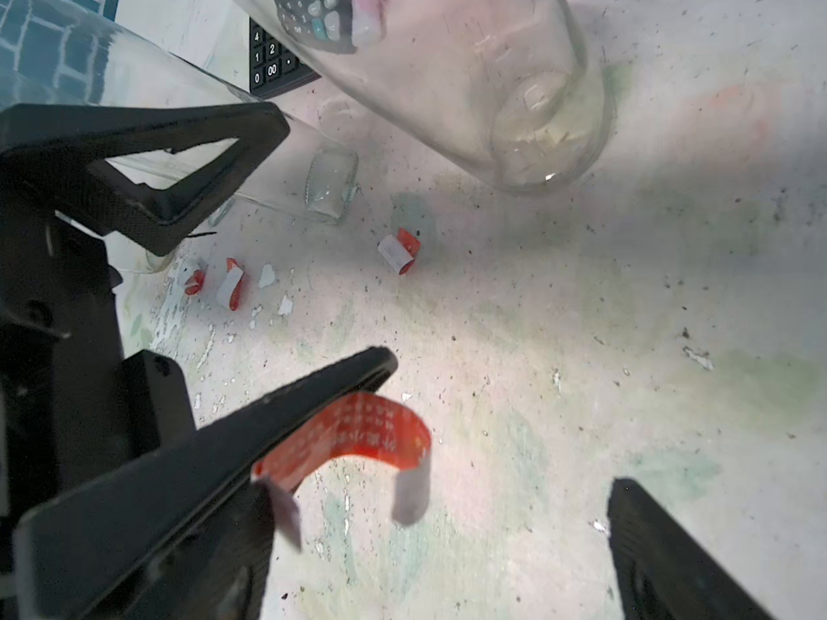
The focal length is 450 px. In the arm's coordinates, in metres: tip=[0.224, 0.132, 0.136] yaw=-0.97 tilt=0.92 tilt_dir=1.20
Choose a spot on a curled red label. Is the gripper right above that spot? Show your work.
Curled red label: pixel (357, 437)
Where the gripper would land: (603, 436)
Error right in the image ~ -0.025 m
Error up in the image ~ 0.010 m
Image right, in the arm's axes = (cos(yaw), sin(yaw)) = (cos(-0.97), sin(-0.97)) = (0.565, -0.825)
Image up, in the arm's axes = (-sin(yaw), cos(yaw)) = (0.825, 0.565)
Move = error right * image right + error up * image up = -0.025 * (0.565, -0.825) + 0.010 * (0.825, 0.565) = (-0.006, 0.026) m
Goal = tip + move = (0.224, 0.132) + (-0.006, 0.026) = (0.218, 0.158) m
Distance to move = sqrt((-0.006)**2 + 0.026**2) = 0.027 m
Lined up (within 0.02 m)? 0.027 >= 0.02, so no
